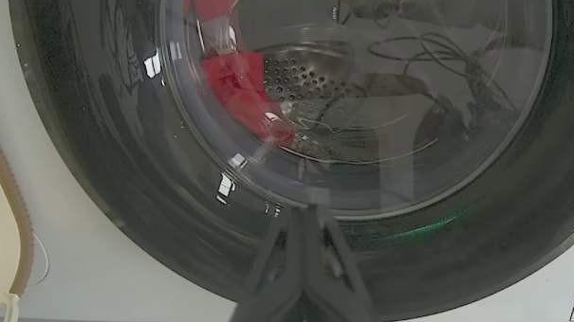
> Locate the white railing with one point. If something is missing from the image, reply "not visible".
not visible
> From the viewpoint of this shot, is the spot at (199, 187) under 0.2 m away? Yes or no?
No
